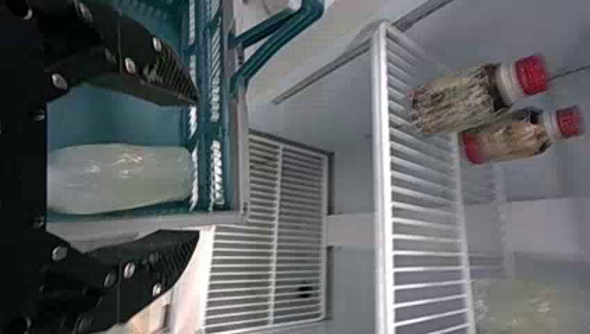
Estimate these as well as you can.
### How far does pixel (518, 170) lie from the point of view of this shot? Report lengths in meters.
0.526

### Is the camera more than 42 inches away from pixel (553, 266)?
no

